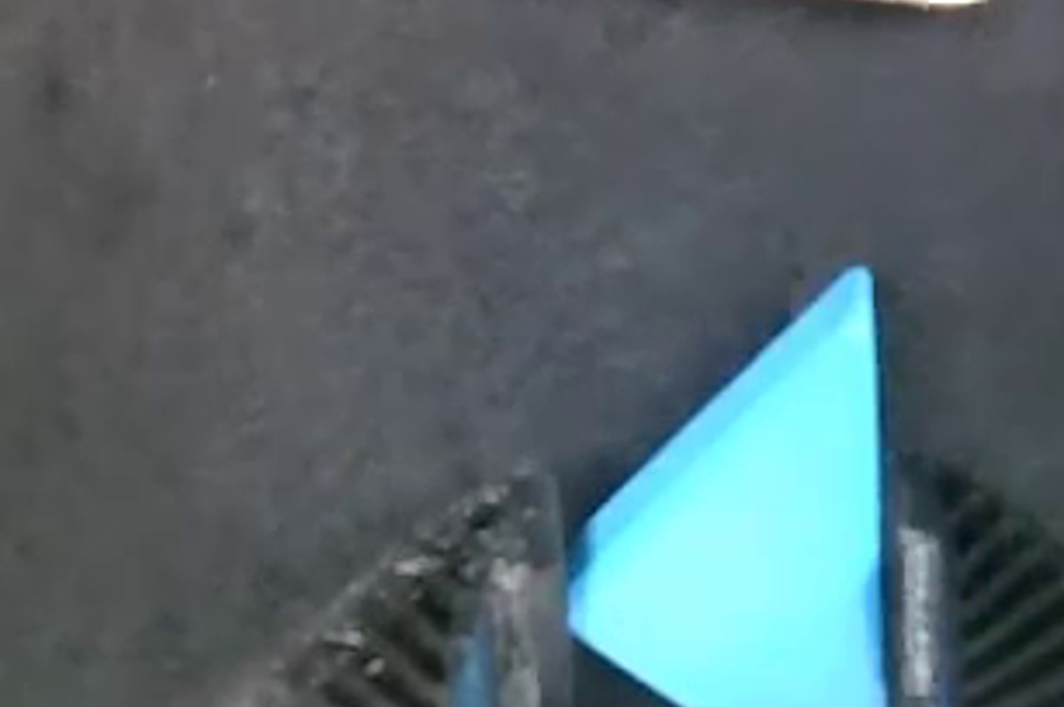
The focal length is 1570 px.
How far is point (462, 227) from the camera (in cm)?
11.9
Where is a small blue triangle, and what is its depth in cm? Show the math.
Pixel: (729, 570)
Edge pixels: (578, 557), (883, 550)
Span in pixels = √((883 - 578)² + (557 - 550)²) = 305 px
Physical span ≈ 2.4 cm
Distance from the camera = focal length × physical span / span in pixels = 1570 × 2.4 / 305 = 12.4 cm
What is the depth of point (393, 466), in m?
0.128
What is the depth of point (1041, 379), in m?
0.130
